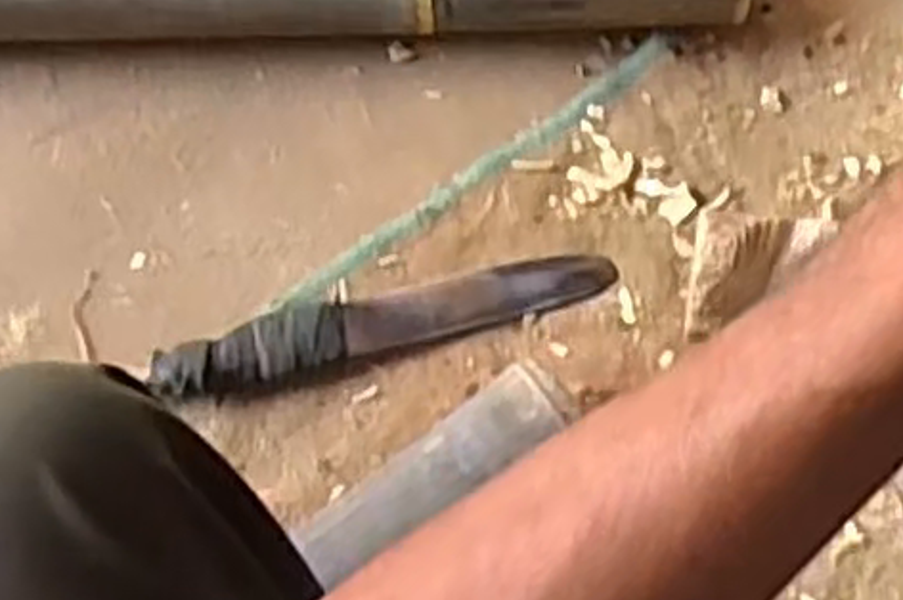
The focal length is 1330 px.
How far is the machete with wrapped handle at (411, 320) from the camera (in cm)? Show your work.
Edge pixels: (145, 385), (615, 267)
Real size ~ 27.0 cm
Apparent size = sqrt((615 - 145)**2 + (385 - 267)**2) = 485 px
Distance from the camera = focal length * real size / apparent size = 1330 * 27.0 / 485 = 74.0 cm
